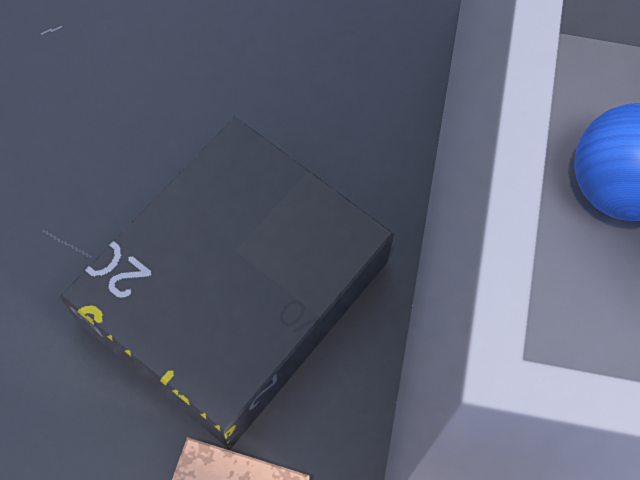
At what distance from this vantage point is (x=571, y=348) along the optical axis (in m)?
0.326

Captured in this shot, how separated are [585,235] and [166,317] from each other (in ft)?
0.488

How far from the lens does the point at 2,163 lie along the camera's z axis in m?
0.350

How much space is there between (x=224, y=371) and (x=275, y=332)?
0.020 metres

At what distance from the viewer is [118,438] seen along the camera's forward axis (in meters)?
0.314

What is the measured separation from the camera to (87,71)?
36.5cm

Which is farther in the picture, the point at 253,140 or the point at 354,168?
the point at 354,168

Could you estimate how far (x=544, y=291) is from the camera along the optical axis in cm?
33.3

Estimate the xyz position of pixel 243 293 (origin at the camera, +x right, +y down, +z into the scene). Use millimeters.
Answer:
(-24, 17, 305)

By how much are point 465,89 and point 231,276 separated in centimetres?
9.5

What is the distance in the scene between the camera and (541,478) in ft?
0.627

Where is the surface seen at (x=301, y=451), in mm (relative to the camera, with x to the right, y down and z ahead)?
(-6, 68, 314)

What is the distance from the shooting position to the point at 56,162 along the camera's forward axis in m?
0.351

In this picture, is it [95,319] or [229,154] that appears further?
[229,154]

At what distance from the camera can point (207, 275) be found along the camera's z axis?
1.006 ft

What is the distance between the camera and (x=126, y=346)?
29.7 cm

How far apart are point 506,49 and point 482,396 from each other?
0.067 m

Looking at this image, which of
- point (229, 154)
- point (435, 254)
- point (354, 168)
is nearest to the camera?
point (435, 254)

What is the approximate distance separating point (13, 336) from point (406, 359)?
0.431 feet

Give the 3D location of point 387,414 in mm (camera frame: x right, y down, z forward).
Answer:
(22, 57, 319)

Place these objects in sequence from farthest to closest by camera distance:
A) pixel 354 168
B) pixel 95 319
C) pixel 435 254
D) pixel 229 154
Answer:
pixel 354 168 > pixel 229 154 > pixel 95 319 > pixel 435 254

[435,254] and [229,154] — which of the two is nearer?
[435,254]

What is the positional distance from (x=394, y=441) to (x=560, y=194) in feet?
0.370
